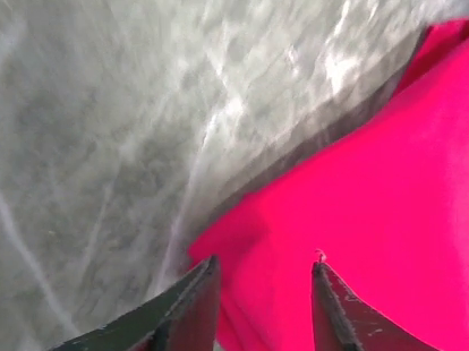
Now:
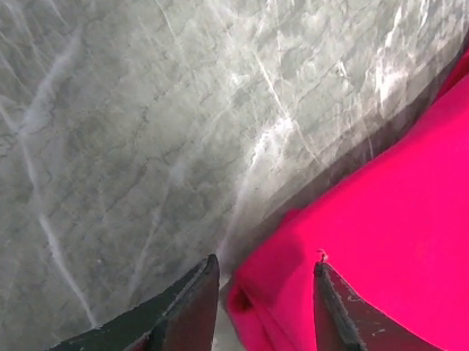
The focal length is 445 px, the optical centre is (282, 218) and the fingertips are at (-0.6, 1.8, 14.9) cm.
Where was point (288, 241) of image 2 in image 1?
[246, 222]
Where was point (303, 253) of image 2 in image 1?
[262, 234]
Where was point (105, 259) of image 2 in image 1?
[59, 232]
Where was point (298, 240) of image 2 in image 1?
[257, 221]
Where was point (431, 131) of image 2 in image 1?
[390, 123]
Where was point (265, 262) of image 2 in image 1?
[222, 241]
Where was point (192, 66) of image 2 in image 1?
[137, 50]
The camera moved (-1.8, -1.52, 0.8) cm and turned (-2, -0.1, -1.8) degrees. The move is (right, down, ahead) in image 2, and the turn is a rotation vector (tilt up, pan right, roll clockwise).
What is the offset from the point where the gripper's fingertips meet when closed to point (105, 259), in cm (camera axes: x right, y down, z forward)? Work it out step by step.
In image 1: (59, 232)
Lens distortion: small
Without the rotation = (59, 232) rotated by (2, 0.1, 1.8) degrees = (60, 209)
Parallax in y = 209 - 259 = -50 px
Pixels from centre = 209 - 218 = -9 px
Depth = (focal length * move down - pixels from centre * move ahead) / parallax = (445 * (-1.52) - (-9) * 0.8) / (-50) = (-676.4 - (-7.2)) / (-50) = -669.2 / (-50) = 13.4 cm
Right of the camera = (x - centre x) * depth / focal length = (105 - 282) * 13.4 / 445 = -5.3 cm
Down from the camera = (y - centre y) * depth / focal length = (259 - 218) * 13.4 / 445 = 1.2 cm
From the fingertips = (right, down, depth) - fingertips = (-5.3, 1.2, 13.4) - (-0.6, 1.8, 14.9) = (-4.7, -0.6, -1.5) cm
Between the fingers? maybe
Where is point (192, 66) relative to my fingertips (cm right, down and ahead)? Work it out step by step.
In image 1: (137, 50)
Lens distortion: small
Without the rotation = (137, 50) rotated by (2, 0.1, 1.8) degrees = (141, 28)
Parallax in x = 141 - 192 = -51 px
Pixels from centre = 141 - 282 = -141 px
Depth = (focal length * move right - pixels from centre * move ahead) / parallax = (445 * (-1.8) - (-141) * 0.8) / (-51) = (-801 - (-112.8)) / (-51) = -688.2 / (-51) = 13.5 cm
Right of the camera = (x - centre x) * depth / focal length = (192 - 282) * 13.5 / 445 = -2.7 cm
Down from the camera = (y - centre y) * depth / focal length = (66 - 218) * 13.5 / 445 = -4.6 cm
From the fingertips = (right, down, depth) - fingertips = (-2.7, -4.6, 13.5) - (-0.6, 1.8, 14.9) = (-2.1, -6.4, -1.4) cm
Between the fingers? no
